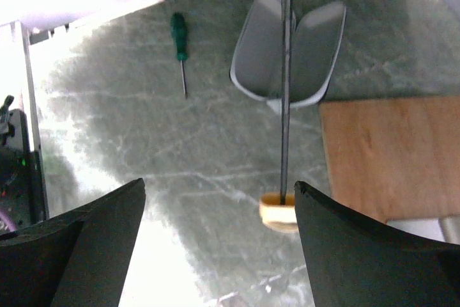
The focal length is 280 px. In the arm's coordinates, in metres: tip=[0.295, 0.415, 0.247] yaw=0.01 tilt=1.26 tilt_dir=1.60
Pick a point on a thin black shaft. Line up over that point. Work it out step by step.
Thin black shaft: pixel (181, 61)
Spot straight below the gripper: (238, 233)
Gap right in the picture: about -0.091 m
Gap up in the picture: about 0.273 m
Picture right, in the arm's axes = (cos(yaw), sin(yaw)) = (cos(0.01), sin(0.01)) = (1.000, 0.010)
Picture up, in the arm's axes = (-sin(yaw), cos(yaw)) = (-0.010, 1.000)
Move = gap right * picture right + gap up * picture up = -0.091 * (1.000, 0.010) + 0.273 * (-0.010, 1.000) = (-0.094, 0.272) m
New position = tip + move = (0.295, 0.415) + (-0.094, 0.272) = (0.201, 0.687) m
Distance to move = sqrt((-0.094)^2 + 0.272^2) = 0.288 m
Already lined up (within 0.02 m)? 0.288 >= 0.02, so no
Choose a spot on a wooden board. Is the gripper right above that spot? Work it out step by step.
Wooden board: pixel (410, 146)
Spot straight below the gripper: (238, 233)
Gap right in the picture: about 0.235 m
Gap up in the picture: about 0.108 m
Picture right, in the arm's axes = (cos(yaw), sin(yaw)) = (cos(0.01), sin(0.01)) = (1.000, 0.010)
Picture up, in the arm's axes = (-sin(yaw), cos(yaw)) = (-0.010, 1.000)
Move = gap right * picture right + gap up * picture up = 0.235 * (1.000, 0.010) + 0.108 * (-0.010, 1.000) = (0.234, 0.110) m
New position = tip + move = (0.295, 0.415) + (0.234, 0.110) = (0.529, 0.525) m
Distance to move = sqrt(0.234^2 + 0.110^2) = 0.259 m
Lined up (within 0.02 m)? 0.259 >= 0.02, so no
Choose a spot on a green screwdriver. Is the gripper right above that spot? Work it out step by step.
Green screwdriver: pixel (179, 31)
Spot straight below the gripper: (238, 233)
Gap right in the picture: about -0.093 m
Gap up in the picture: about 0.319 m
Picture right, in the arm's axes = (cos(yaw), sin(yaw)) = (cos(0.01), sin(0.01)) = (1.000, 0.010)
Picture up, in the arm's axes = (-sin(yaw), cos(yaw)) = (-0.010, 1.000)
Move = gap right * picture right + gap up * picture up = -0.093 * (1.000, 0.010) + 0.319 * (-0.010, 1.000) = (-0.096, 0.318) m
New position = tip + move = (0.295, 0.415) + (-0.096, 0.318) = (0.199, 0.733) m
Distance to move = sqrt((-0.096)^2 + 0.318^2) = 0.332 m
Lined up (within 0.02 m)? 0.332 >= 0.02, so no
